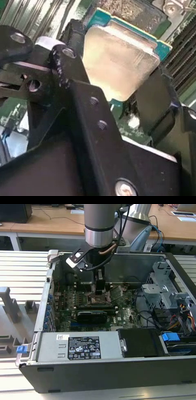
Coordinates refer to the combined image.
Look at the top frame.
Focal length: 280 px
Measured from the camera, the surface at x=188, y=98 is 0.245 meters away.
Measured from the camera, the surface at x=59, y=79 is 0.098 meters away.
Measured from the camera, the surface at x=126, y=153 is 0.074 meters away.
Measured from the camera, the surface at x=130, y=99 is 0.244 meters away.
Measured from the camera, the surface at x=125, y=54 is 0.141 meters away.
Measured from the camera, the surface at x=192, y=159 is 0.089 meters away.
